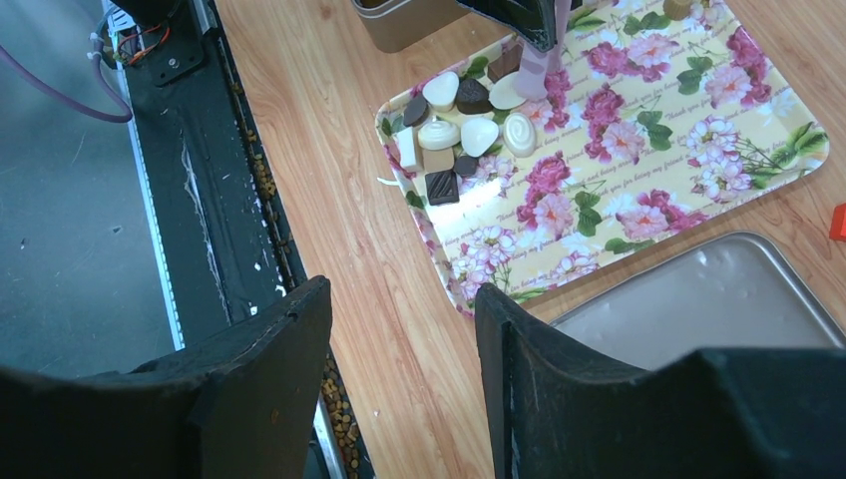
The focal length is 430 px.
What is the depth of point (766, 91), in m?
0.324
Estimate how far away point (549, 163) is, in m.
0.357
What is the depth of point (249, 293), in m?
0.409
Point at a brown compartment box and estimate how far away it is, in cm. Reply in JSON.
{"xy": [400, 20], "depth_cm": 38.1}
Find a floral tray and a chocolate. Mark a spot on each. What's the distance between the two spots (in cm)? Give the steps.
Floral tray: pixel (676, 125), depth ≈ 33.8 cm
Chocolate: pixel (442, 182), depth ≈ 36.4 cm
Difference across the image ≈ 19.0 cm
Depth difference = 36.4 - 33.8 = 2.6 cm
Straight-line distance = sqrt(difference across the image^2 + depth difference^2) = sqrt(19.0^2 + 2.6^2) = 19.2 cm
